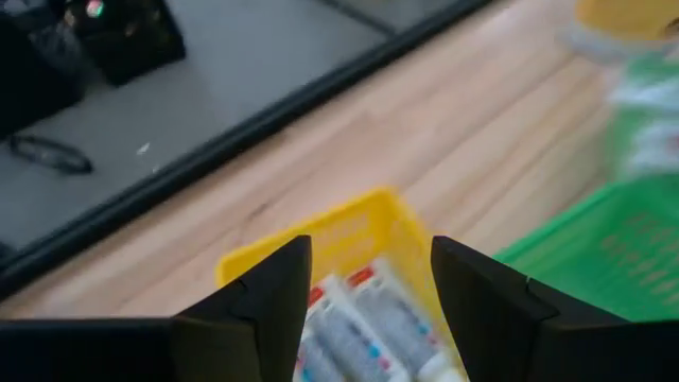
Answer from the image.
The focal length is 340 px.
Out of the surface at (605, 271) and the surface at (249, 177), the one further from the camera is the surface at (249, 177).
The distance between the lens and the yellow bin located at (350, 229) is 221mm.
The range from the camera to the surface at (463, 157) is 292mm.
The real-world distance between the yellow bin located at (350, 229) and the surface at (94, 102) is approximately 2177mm.
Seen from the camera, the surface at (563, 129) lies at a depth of 299mm.
